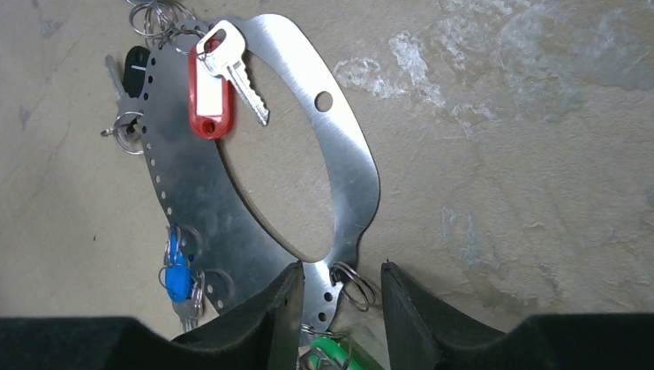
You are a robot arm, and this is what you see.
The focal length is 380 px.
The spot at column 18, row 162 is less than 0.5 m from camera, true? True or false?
true

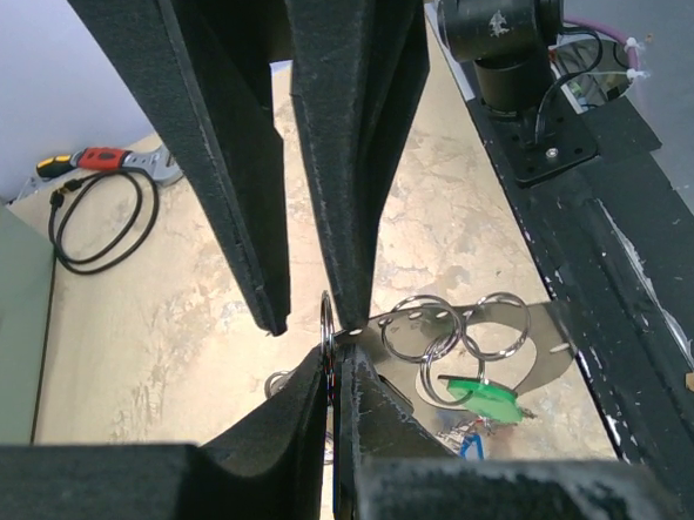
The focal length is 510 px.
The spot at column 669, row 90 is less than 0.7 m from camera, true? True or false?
true

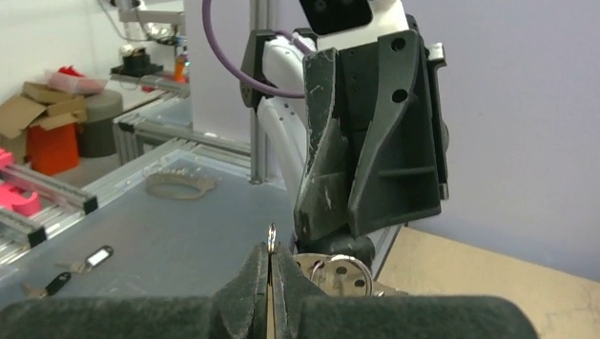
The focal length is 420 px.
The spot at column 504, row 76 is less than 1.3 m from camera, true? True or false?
true

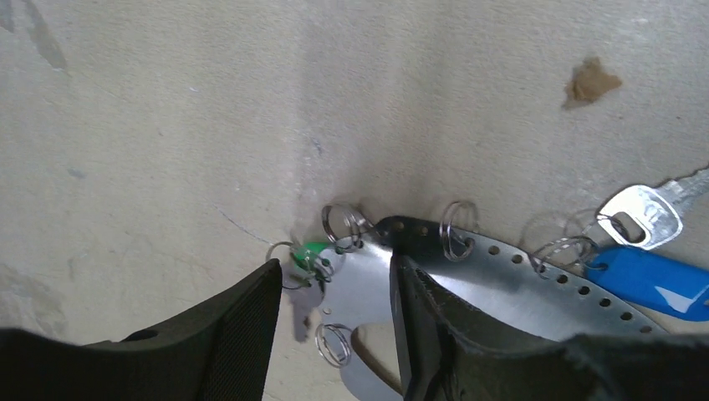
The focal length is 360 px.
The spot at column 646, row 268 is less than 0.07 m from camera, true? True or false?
false

